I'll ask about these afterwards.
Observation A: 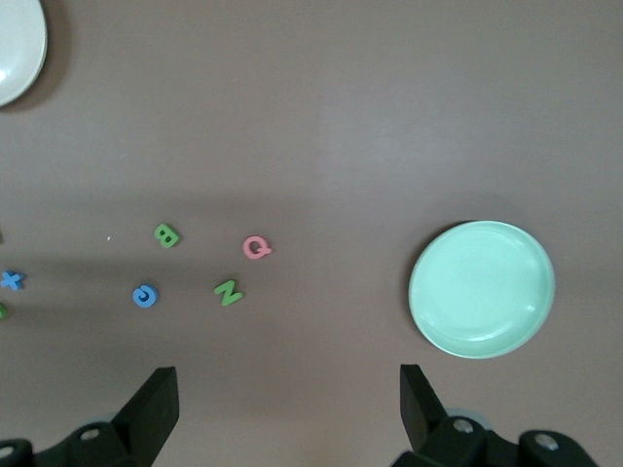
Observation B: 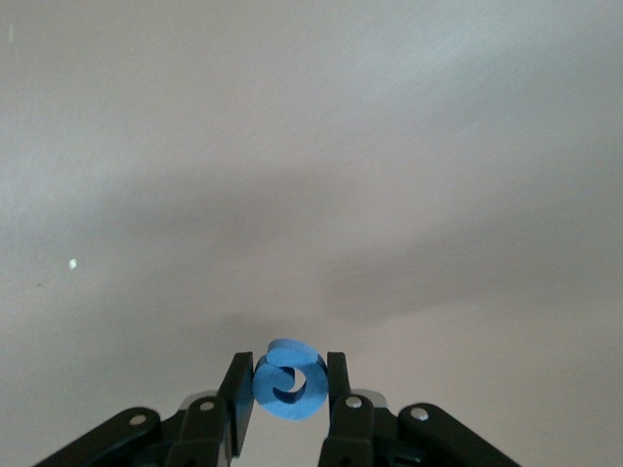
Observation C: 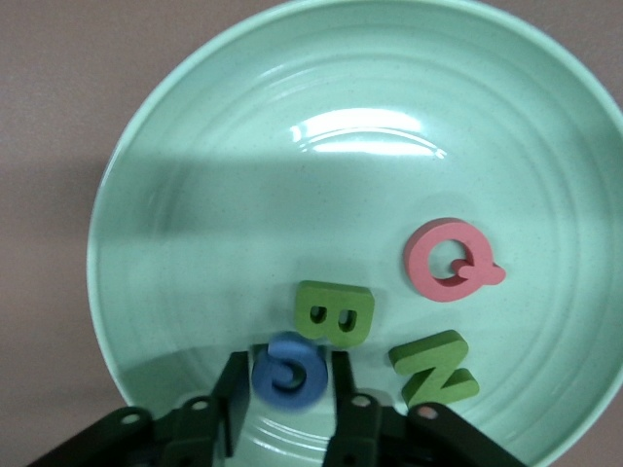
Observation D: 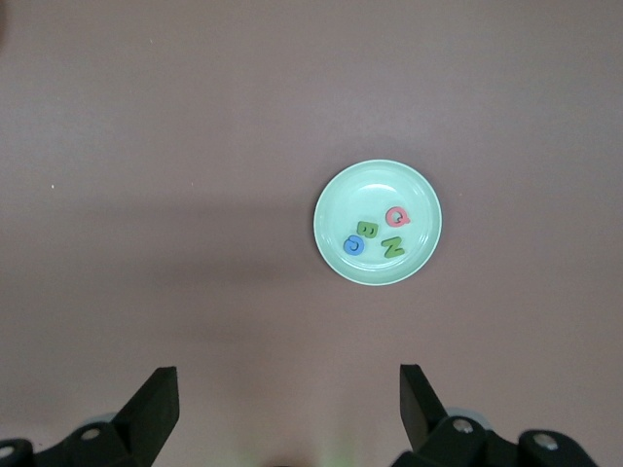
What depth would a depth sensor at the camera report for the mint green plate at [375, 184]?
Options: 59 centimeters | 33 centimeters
59 centimeters
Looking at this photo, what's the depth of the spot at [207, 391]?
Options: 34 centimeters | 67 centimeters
67 centimeters
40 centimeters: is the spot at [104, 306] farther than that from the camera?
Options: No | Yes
Yes
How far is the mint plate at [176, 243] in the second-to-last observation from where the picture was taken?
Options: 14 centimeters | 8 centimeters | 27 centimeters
14 centimeters
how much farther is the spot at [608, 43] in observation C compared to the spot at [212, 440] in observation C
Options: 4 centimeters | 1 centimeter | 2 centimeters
4 centimeters
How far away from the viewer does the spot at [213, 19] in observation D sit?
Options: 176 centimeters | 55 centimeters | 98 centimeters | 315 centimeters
55 centimeters
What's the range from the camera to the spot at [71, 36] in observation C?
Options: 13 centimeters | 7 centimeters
13 centimeters
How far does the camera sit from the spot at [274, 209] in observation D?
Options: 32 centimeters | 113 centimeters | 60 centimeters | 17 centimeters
60 centimeters
